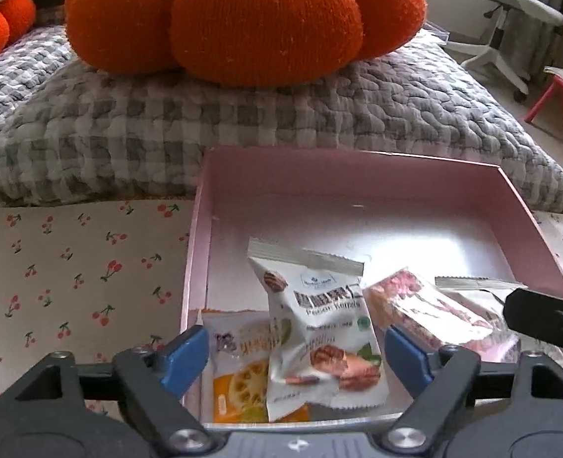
[request] between the point at (418,303) and the point at (318,403) which is further from camera
[reply] The point at (418,303), I'd say.
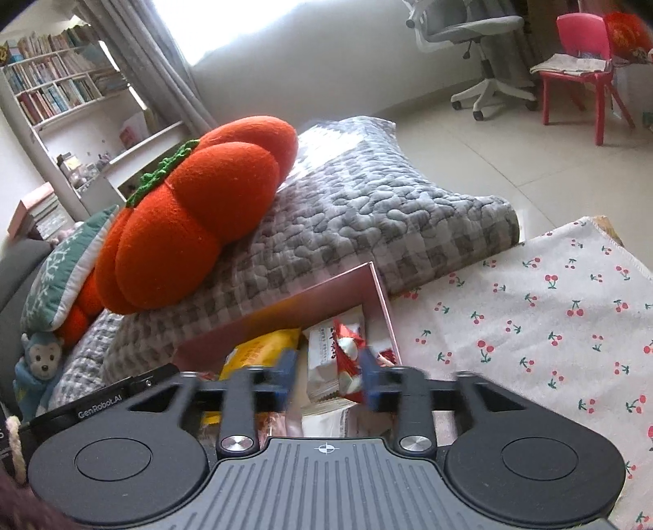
[request] between the point at (87,217) and the point at (577,172) which is further from camera
[reply] The point at (87,217), I'd say.
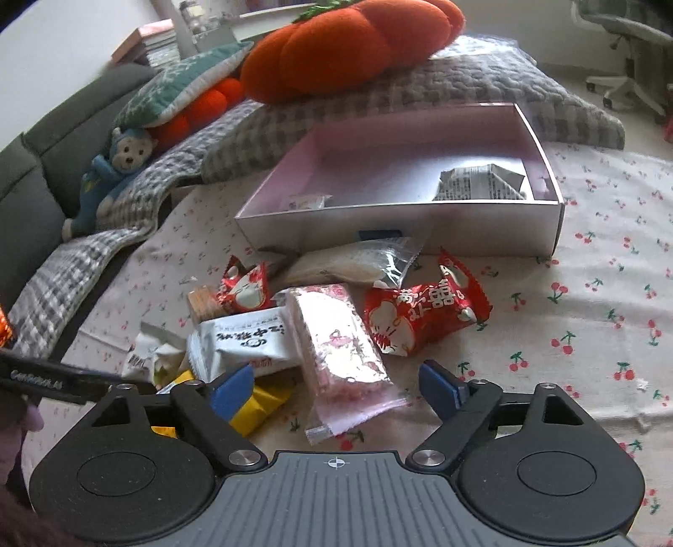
[request] between the point at (158,167) and the point at (452,347) which is further from camera
[reply] The point at (158,167), I'd say.
